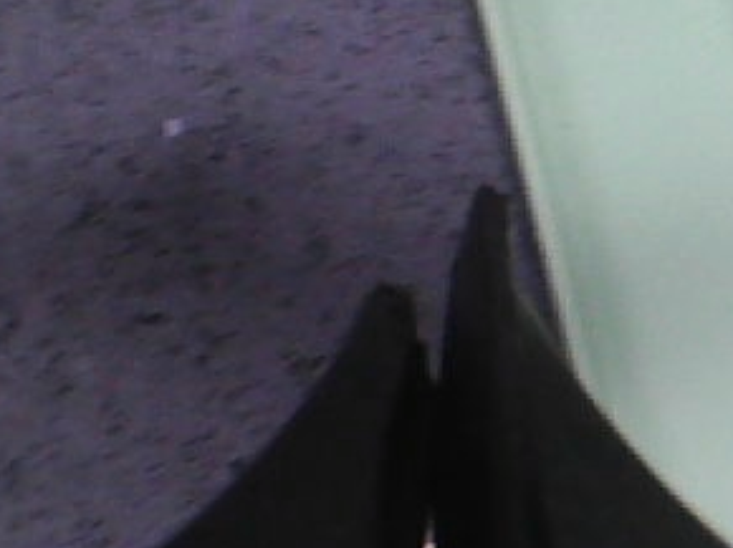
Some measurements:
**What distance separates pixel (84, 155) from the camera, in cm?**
Pixel (84, 155) sits about 25.6 centimeters away.

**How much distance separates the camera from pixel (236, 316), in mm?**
The depth is 258 millimeters.

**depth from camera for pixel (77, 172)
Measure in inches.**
Somewhere near 10.1 inches.

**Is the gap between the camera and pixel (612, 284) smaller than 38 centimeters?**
yes

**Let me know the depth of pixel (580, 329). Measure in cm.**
It's 26.2 centimeters away.

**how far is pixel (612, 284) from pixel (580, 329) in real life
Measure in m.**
Somewhere around 0.012 meters.

